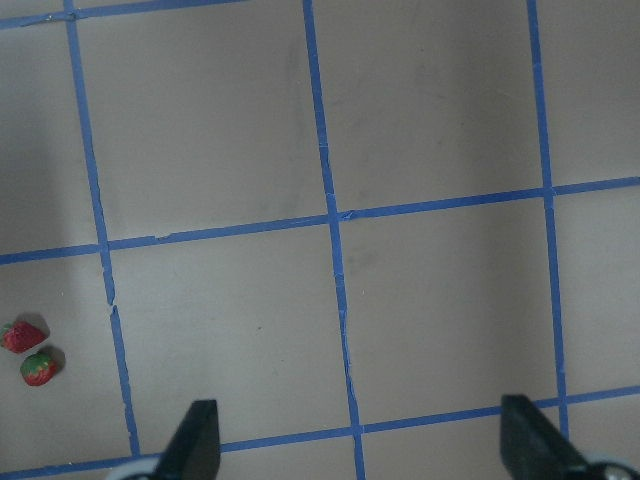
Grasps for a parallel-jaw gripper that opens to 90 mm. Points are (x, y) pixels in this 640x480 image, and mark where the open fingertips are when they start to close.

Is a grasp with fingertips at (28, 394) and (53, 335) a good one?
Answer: Yes

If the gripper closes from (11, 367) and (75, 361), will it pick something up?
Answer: Yes

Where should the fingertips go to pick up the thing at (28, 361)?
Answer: [[17, 360], [70, 368]]

